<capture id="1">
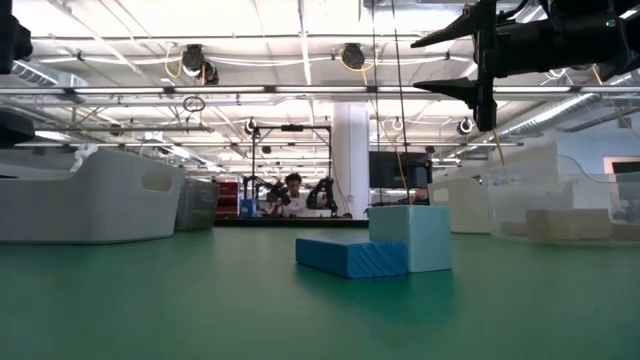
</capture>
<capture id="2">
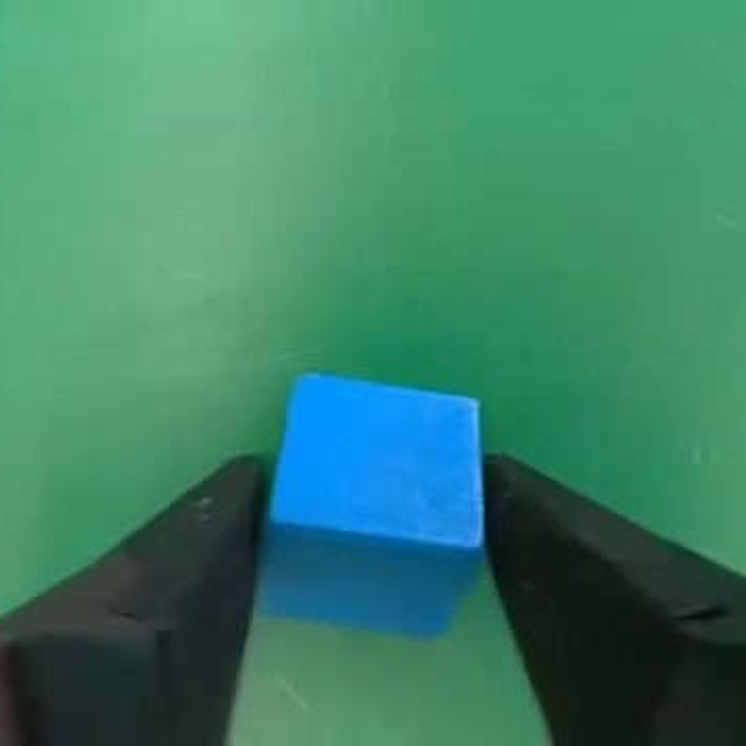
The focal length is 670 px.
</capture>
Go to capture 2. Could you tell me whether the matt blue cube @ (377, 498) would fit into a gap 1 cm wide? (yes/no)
no

